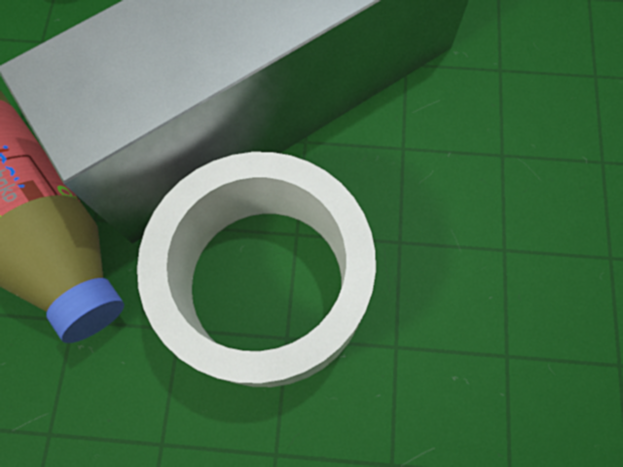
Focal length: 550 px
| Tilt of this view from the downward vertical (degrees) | 18 deg |
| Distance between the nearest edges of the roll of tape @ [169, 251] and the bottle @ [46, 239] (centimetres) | 1.5 cm |
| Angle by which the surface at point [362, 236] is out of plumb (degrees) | 90 deg |
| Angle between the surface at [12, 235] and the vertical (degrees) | 85 deg |
